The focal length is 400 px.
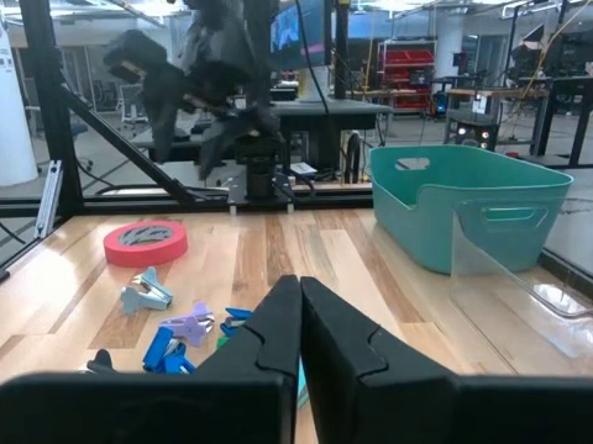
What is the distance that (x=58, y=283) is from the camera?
486 mm

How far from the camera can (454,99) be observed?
4.747 meters

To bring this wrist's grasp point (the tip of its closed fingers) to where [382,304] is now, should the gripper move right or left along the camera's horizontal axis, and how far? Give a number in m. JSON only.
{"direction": "right", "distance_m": 0.093}

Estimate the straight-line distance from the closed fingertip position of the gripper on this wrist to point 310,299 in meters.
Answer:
0.020

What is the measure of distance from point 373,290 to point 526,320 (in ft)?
0.505

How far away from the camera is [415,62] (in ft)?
15.238

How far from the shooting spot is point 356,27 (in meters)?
4.451

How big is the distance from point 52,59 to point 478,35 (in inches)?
195.49

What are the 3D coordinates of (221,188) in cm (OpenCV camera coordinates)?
(-15.6, -7.0, 82.9)

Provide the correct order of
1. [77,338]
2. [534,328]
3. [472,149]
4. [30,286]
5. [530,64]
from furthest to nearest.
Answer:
[530,64]
[472,149]
[30,286]
[534,328]
[77,338]

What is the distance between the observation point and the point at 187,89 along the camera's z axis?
0.402 m

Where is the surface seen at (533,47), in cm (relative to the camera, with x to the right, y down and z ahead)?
(227.1, -168.9, 411.7)

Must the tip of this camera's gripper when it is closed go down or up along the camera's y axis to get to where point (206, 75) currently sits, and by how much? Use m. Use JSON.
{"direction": "up", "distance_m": 0.170}

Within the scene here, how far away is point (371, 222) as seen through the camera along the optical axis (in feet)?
2.285

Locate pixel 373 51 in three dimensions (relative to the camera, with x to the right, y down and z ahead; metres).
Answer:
(0.838, -1.887, 4.555)

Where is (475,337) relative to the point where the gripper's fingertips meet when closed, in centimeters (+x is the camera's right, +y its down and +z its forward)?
(16.9, 9.2, 29.3)

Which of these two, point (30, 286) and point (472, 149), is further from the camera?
point (472, 149)

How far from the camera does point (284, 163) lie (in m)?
0.788

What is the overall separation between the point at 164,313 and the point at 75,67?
4035 millimetres

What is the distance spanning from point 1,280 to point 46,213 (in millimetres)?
175

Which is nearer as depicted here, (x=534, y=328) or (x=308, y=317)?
(x=308, y=317)

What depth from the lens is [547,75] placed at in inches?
159.71

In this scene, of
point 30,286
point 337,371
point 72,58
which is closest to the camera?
point 337,371

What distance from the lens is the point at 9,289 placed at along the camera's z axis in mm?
466

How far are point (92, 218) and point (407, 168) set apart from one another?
57.3cm

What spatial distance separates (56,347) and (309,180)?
535 mm

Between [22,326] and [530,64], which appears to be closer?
[22,326]
